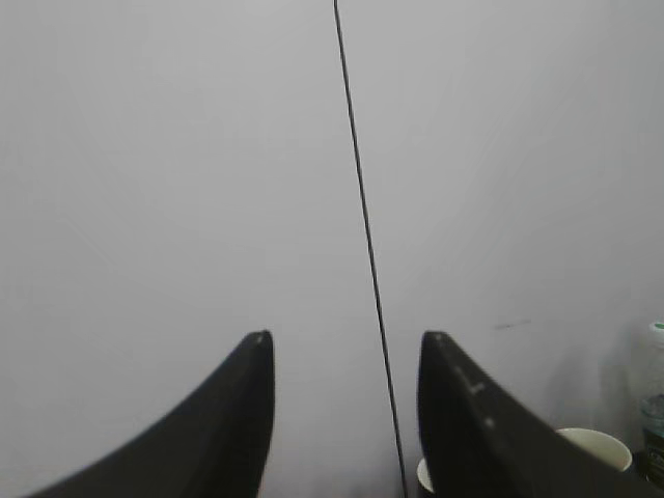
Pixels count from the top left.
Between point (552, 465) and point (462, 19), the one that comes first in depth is point (552, 465).
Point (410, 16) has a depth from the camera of 18.3 in.
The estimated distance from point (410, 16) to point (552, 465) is 18.1 in.
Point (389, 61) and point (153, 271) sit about 11.2 in from each other.
